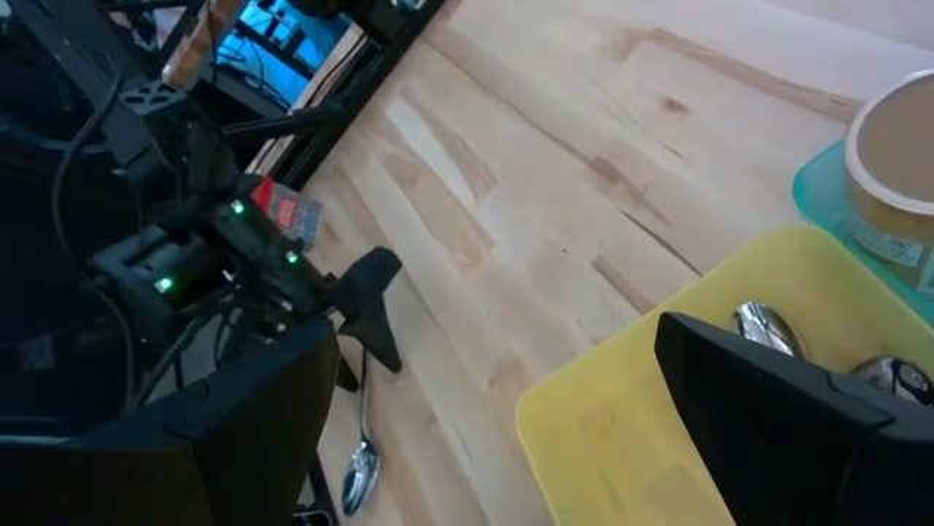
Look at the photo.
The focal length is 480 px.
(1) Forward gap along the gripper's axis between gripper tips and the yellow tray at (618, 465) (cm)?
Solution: 13.7 cm
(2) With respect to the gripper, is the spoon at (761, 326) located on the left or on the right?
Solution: Right
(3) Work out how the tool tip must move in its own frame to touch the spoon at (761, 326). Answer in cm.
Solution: Right by 14.6 cm, then down by 6.5 cm, then forward by 12.6 cm
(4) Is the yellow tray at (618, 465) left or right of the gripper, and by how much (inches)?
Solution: Right by 3.4 in
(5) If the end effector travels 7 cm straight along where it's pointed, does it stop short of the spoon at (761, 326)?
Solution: Yep
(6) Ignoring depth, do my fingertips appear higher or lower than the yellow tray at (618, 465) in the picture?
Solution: Higher
